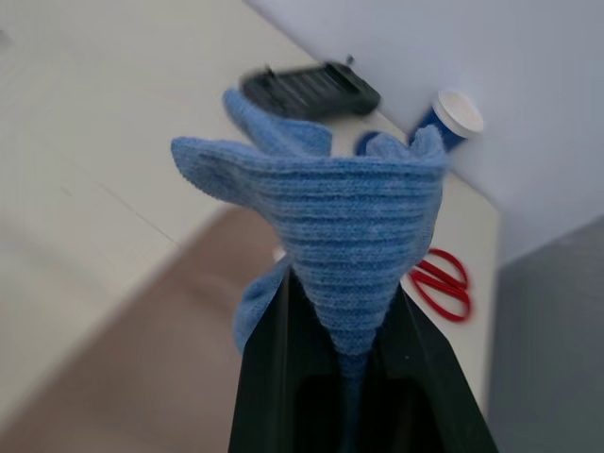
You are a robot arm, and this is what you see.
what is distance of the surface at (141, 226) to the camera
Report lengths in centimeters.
32.2 centimetres
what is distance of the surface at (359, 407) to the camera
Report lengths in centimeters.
6.3 centimetres
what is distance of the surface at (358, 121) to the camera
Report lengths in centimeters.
58.6 centimetres
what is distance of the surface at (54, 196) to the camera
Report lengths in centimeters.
29.7 centimetres
